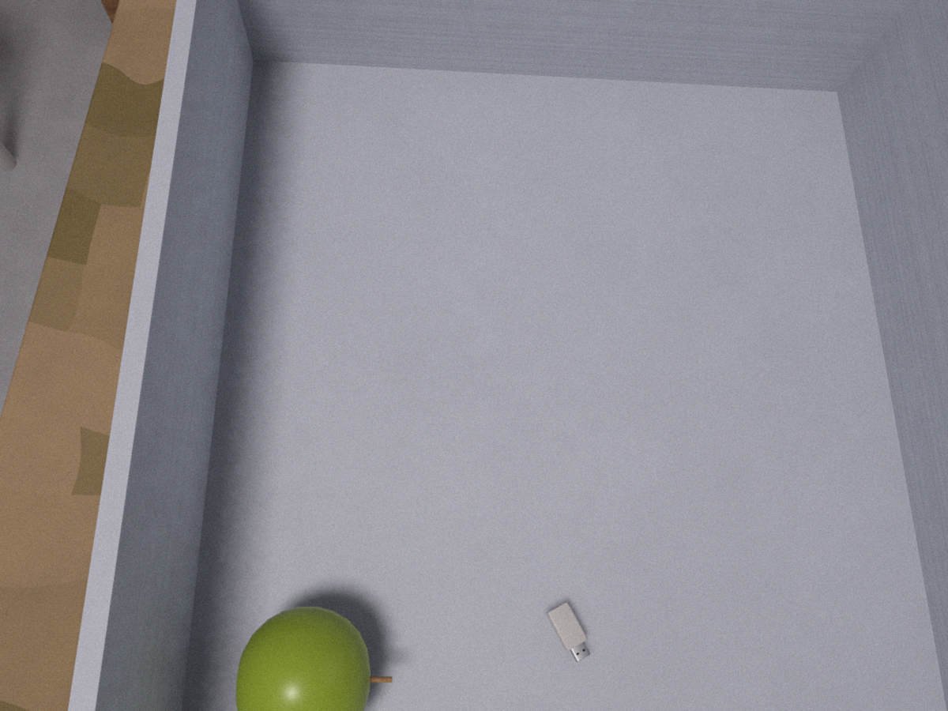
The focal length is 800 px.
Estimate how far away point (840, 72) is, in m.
0.513
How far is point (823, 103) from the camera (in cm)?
52.8
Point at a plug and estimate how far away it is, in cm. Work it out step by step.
Position in the image: (569, 630)
Edges: (556, 607), (583, 657)
Apparent size = sqrt((583 - 556)**2 + (657 - 607)**2) = 57 px
Physical size ~ 2.8 cm
Distance from the camera = focal length * physical size / apparent size = 800 * 2.8 / 57 = 39.3 cm
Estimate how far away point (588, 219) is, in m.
0.485
